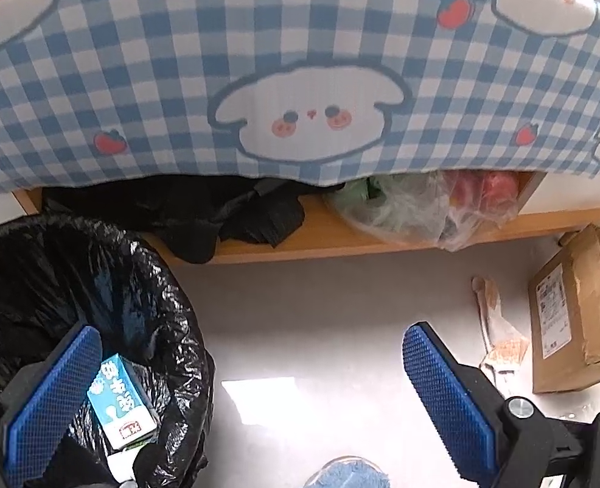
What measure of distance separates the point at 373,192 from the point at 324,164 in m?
0.119

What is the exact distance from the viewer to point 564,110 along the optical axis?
0.801 feet

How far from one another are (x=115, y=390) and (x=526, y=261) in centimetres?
68.2

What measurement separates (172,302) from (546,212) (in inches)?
19.28

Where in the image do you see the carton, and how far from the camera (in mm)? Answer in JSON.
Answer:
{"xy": [121, 399], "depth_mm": 388}

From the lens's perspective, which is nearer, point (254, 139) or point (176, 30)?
point (176, 30)

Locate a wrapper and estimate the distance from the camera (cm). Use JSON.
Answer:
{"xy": [498, 332], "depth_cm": 50.9}

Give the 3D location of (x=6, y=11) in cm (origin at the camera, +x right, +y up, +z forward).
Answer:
(-15.4, 12.4, 12.5)

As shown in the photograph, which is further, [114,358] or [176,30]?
[114,358]

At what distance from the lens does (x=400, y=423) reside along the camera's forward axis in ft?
1.483

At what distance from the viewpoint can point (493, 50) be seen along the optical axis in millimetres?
196

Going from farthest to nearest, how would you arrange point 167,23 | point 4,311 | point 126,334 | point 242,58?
1. point 126,334
2. point 4,311
3. point 242,58
4. point 167,23

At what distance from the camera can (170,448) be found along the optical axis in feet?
0.621

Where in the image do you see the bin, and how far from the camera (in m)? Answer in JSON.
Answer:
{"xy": [52, 228], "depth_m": 0.268}

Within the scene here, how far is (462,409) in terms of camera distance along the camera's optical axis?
0.078 m

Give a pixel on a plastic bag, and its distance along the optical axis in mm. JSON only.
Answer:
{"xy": [422, 209], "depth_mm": 342}

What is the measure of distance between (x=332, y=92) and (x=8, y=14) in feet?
0.653

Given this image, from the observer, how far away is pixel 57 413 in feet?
0.241

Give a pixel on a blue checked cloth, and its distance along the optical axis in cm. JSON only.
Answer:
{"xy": [246, 58], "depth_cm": 18.8}

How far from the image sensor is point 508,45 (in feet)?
0.633

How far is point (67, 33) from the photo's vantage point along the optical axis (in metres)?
0.150

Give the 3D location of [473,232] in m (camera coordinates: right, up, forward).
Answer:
(0.194, 0.011, 0.386)

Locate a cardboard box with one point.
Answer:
(587, 314)
